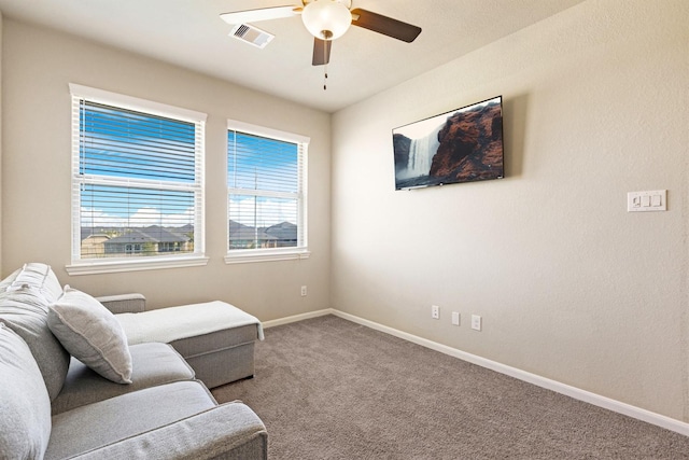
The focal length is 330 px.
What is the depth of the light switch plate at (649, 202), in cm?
194.3
